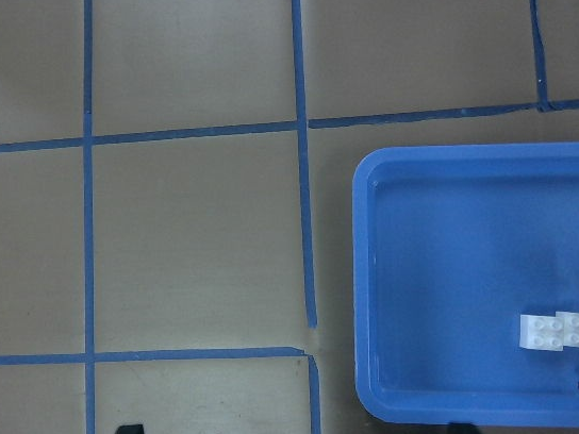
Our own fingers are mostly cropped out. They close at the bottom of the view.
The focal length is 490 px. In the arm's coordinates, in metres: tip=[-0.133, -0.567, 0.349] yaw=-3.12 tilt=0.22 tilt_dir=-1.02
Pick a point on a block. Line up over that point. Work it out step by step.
Block: pixel (540, 330)
Going straight down, the gripper lands at: (311, 335)
Offset right in the picture ≈ 0.216 m
Offset up in the picture ≈ 0.006 m
Picture right, in the arm's axes = (cos(yaw), sin(yaw)) = (cos(-3.12), sin(-3.12)) = (-1.000, -0.022)
Picture up, in the arm's axes = (-sin(yaw), cos(yaw)) = (0.022, -1.000)
Move = offset right × picture right + offset up × picture up = 0.216 × (-1.000, -0.022) + 0.006 × (0.022, -1.000) = (-0.216, -0.011) m
Goal = tip + move = (-0.133, -0.567) + (-0.216, -0.011) = (-0.349, -0.578) m
Length of the move = √((-0.216)² + (-0.011)²) = 0.216 m
Lined up before the move (within 0.02 m)? 0.216 ≥ 0.02, so no
